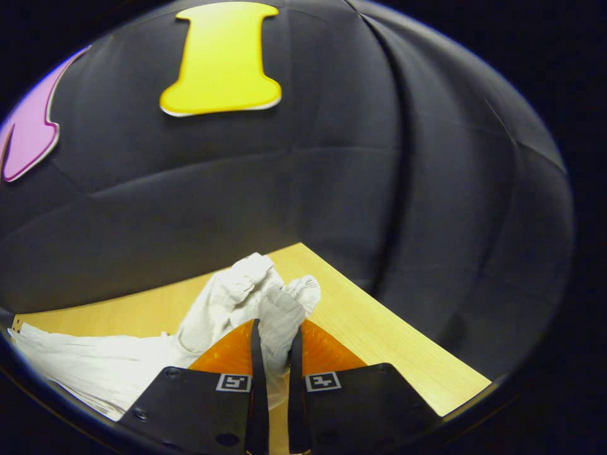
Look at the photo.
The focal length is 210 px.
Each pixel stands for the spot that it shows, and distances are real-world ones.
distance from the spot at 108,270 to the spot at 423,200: 0.66 meters
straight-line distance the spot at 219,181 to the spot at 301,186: 0.14 meters
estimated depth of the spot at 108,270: 0.23 meters
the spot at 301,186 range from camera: 0.35 meters
